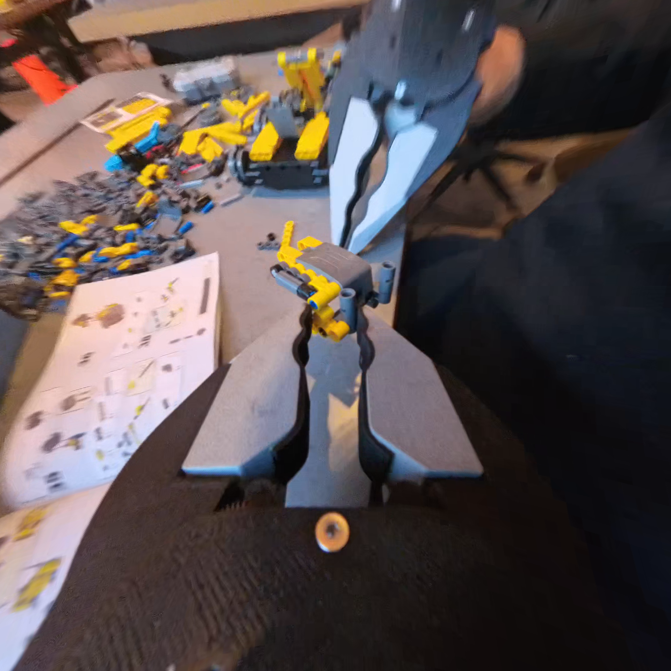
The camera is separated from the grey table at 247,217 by 29.0 cm.
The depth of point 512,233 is 19.8 cm.
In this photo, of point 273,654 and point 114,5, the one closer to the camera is point 273,654.
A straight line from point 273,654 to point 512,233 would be 23.8 cm long.
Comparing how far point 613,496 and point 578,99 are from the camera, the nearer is point 613,496.
